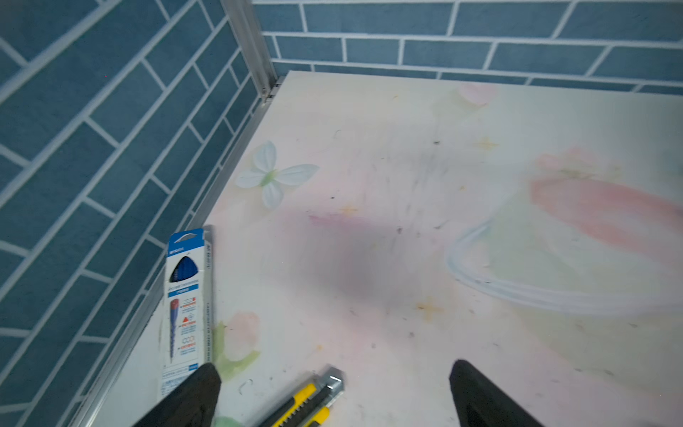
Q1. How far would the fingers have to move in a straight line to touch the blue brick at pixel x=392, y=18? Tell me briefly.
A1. Looks like 0.427m.

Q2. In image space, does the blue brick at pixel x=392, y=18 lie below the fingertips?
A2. No.

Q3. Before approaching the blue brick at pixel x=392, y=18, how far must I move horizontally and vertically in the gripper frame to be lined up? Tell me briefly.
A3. You'd move 0.085m right and 0.185m up.

